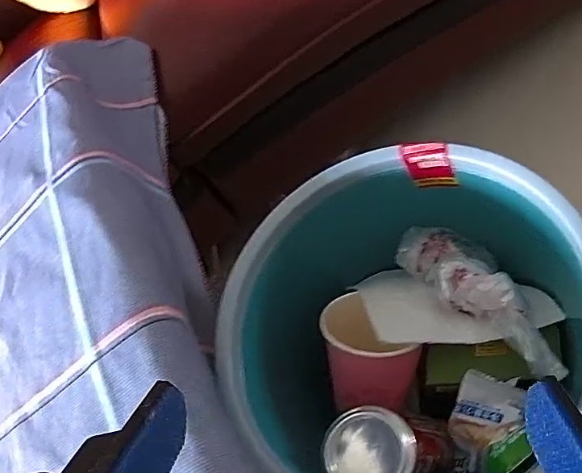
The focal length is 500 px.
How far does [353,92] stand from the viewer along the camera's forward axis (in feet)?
2.118

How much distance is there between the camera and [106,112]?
1.474ft

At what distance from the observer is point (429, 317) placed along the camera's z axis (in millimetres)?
316

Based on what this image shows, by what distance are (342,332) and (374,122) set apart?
46.8 centimetres

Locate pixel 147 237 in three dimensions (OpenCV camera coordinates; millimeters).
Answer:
(-95, 0, 319)

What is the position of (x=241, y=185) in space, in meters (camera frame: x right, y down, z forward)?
(-0.071, -0.072, 0.698)

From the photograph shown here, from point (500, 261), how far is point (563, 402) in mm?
269

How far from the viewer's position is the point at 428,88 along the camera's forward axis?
2.304 ft

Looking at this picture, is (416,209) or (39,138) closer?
(416,209)

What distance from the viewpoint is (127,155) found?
1.326 feet

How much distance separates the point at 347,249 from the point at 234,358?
125mm

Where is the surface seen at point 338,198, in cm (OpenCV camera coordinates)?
(3.2, -2.6, 33.4)

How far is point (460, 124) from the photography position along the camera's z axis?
822 mm

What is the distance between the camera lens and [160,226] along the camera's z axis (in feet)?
1.174

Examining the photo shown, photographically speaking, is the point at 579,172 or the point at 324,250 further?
the point at 579,172

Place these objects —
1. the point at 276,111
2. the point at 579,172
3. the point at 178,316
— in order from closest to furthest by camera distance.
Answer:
the point at 178,316 < the point at 276,111 < the point at 579,172

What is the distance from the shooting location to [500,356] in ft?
1.017

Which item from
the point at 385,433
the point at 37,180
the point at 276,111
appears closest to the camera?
the point at 385,433

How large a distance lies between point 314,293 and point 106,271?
6.19 inches

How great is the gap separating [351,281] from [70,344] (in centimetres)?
22.0

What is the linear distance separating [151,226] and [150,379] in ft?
0.414

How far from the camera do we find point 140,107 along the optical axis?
48.9 centimetres
